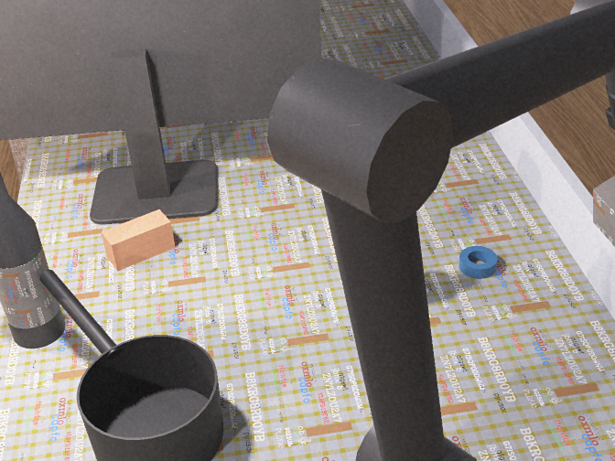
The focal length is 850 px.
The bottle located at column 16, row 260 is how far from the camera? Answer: 1.13 m
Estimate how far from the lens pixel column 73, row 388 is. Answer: 1.16 m
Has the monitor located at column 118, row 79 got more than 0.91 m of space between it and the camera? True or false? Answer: True
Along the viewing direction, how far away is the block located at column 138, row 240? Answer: 1.35 m
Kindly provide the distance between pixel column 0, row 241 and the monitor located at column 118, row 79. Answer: 0.37 m
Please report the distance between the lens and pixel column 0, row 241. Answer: 1.11 m
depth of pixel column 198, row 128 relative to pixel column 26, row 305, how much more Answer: 0.53 m
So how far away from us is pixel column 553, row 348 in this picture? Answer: 1.18 m
